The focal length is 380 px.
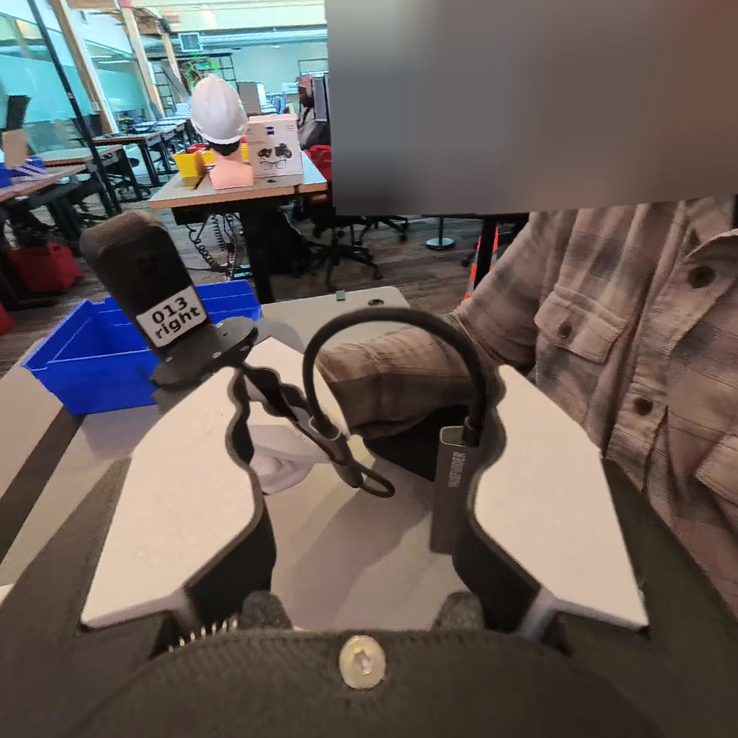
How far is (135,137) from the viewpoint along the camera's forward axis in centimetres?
487.0

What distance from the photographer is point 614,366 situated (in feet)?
0.923

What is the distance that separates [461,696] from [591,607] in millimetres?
27

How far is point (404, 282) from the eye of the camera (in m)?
2.776

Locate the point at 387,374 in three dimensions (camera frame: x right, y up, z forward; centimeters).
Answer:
(1.8, -0.7, 37.7)

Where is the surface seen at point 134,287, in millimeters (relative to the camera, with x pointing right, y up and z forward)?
(-136, 46, 224)

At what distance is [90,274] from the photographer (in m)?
3.267

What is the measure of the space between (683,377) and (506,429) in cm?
21.7

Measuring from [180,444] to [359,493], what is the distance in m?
0.365

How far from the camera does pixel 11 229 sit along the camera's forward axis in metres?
3.121

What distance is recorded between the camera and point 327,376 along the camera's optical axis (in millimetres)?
357

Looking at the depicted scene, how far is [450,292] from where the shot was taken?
259.4cm

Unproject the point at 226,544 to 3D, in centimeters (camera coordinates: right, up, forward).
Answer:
(-2.5, -3.1, 6.5)

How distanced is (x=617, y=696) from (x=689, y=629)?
0.019 meters

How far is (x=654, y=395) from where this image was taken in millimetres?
255

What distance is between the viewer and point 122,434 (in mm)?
532

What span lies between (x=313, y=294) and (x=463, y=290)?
1.028m

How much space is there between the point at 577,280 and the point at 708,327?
107 mm
